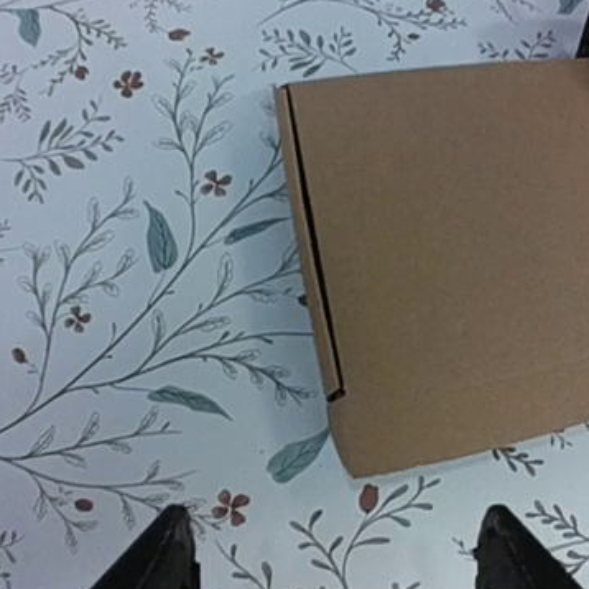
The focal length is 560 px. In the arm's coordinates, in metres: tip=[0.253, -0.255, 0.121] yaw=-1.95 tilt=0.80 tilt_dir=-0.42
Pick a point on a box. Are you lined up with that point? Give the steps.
Box: at (525, 264)
Where the gripper would land if lowered vertically: (324, 495)
Gap right in the image ≈ 0.076 m
Gap up in the image ≈ 0.085 m
Image right, in the arm's axes = (cos(yaw), sin(yaw)) = (cos(-1.95), sin(-1.95)) = (-0.370, -0.929)
Image up, in the arm's axes = (-sin(yaw), cos(yaw)) = (0.929, -0.370)
Move = gap right * image right + gap up * image up = 0.076 * (-0.370, -0.929) + 0.085 * (0.929, -0.370) = (0.051, -0.102) m
New position = tip + move = (0.253, -0.255) + (0.051, -0.102) = (0.304, -0.357) m
Length of the move = sqrt(0.051^2 + (-0.102)^2) = 0.114 m
Lined up (within 0.02 m)? 0.114 >= 0.02, so no
